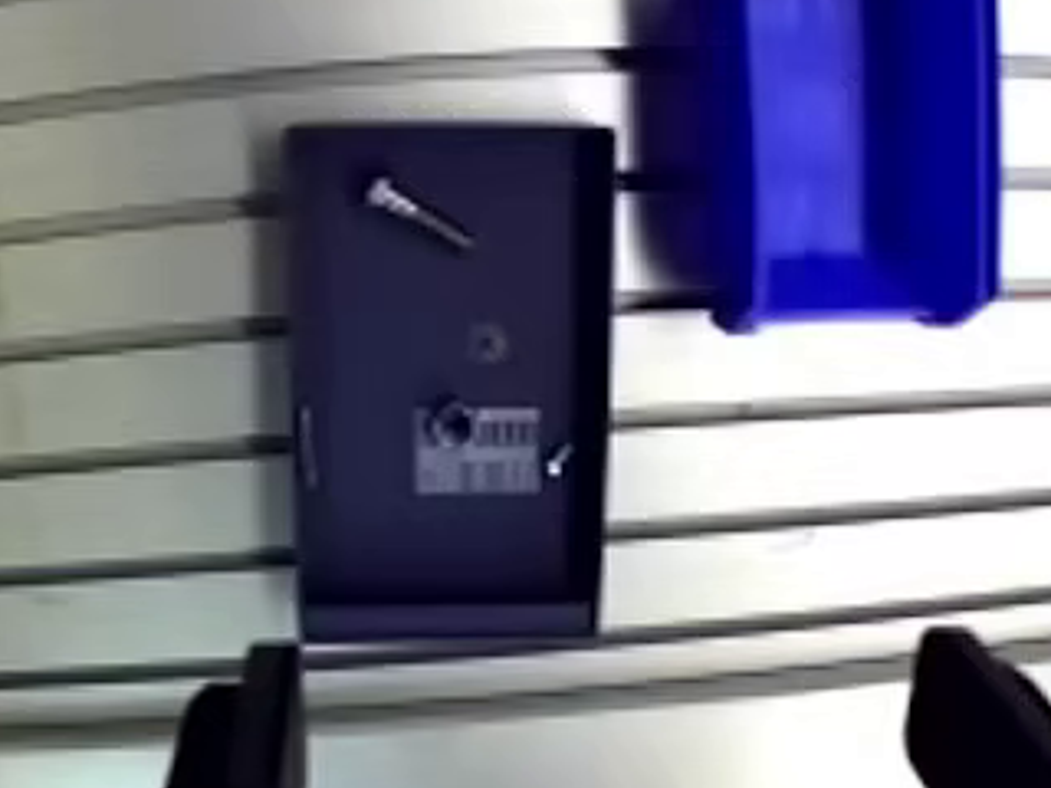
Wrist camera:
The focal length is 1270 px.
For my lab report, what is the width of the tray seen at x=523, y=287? ~0.128 m
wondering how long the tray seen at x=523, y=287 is ~0.209 m
